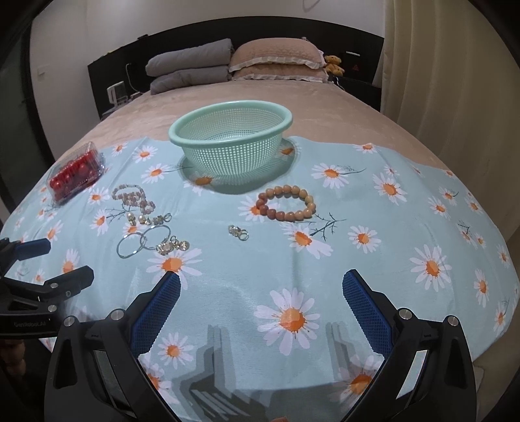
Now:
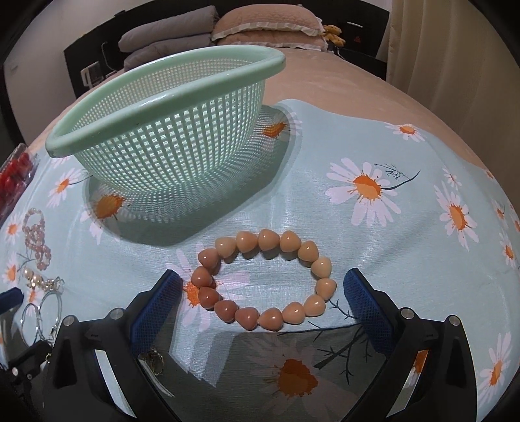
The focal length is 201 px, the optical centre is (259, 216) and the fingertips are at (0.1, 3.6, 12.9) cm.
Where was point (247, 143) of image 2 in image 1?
[274, 157]
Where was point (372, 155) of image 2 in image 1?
[337, 161]
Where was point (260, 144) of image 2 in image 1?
[280, 157]
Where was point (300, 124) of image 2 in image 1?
[300, 149]
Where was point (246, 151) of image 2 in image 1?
[274, 160]
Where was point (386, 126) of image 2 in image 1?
[353, 146]
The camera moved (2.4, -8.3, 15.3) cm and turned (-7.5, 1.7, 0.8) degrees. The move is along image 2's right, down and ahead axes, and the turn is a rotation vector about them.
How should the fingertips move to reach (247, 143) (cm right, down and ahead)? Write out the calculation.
Same point in image 1: (274, 157)
Lens distortion: small
Without the rotation = (274, 157) rotated by (7.5, -1.7, -0.8) degrees = (268, 127)
Parallax in x = 268 − 247 = 21 px
Pixels from centre = 268 − 259 = 9 px
Depth = (focal length × move right − pixels from centre × move ahead) / parallax = (201 × 2.4 − 9 × 15.3) / 21 = (482.4 − 137.7) / 21 = 344.7 / 21 = 16.4 cm
Right of the camera ≈ -1.0 cm
Down from the camera ≈ -6.3 cm
From the fingertips = (right, down, depth) − fingertips = (-1.0, -6.3, 16.4) − (0.1, 3.6, 12.9) = (-1.1, -9.9, 3.5) cm
Would closing now pinch that exact spot? no
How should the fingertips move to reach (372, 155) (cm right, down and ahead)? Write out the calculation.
Same point in image 1: (337, 161)
Lens distortion: too large to triangulate
Depth ≈ 14.9 cm
Right of the camera ≈ 9.9 cm
Down from the camera ≈ -5.3 cm
From the fingertips = (right, down, depth) − fingertips = (9.9, -5.3, 14.9) − (0.1, 3.6, 12.9) = (9.8, -8.9, 2.0) cm
Would closing now pinch that exact spot? no
